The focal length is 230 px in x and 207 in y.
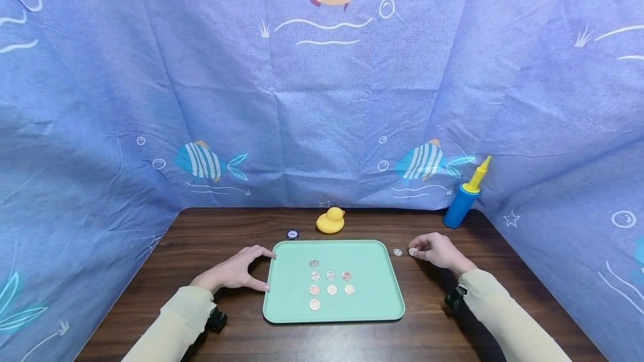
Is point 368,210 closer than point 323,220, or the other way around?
point 323,220

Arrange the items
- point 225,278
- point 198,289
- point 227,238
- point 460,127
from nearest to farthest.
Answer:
point 198,289 < point 225,278 < point 460,127 < point 227,238

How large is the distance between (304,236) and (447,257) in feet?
1.20

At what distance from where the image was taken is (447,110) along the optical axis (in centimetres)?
58.9

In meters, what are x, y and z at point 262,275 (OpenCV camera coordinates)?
(-0.144, 0.255, 0.568)

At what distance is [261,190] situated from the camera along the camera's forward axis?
714 mm

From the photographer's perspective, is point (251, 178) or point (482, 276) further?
point (251, 178)

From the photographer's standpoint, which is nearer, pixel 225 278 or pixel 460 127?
pixel 225 278

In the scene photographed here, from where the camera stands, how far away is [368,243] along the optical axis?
64.0 centimetres

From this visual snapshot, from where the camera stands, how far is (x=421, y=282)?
1.874 feet

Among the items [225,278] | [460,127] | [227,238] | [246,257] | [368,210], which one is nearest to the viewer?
[225,278]

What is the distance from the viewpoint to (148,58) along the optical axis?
483 mm

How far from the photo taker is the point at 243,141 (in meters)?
0.60

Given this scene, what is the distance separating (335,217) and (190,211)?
1.567 feet

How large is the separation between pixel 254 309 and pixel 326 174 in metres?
0.39

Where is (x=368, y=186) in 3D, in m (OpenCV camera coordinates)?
(0.136, 0.015, 0.677)

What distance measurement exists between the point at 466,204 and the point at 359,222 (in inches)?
12.14

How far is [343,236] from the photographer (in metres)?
0.69

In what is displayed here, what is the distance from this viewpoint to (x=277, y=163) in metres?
0.64

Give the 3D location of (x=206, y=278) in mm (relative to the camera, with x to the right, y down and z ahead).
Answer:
(-237, 221, 479)

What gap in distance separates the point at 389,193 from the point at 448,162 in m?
0.19

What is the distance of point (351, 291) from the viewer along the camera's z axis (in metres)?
0.54

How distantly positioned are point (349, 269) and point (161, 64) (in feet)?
2.18
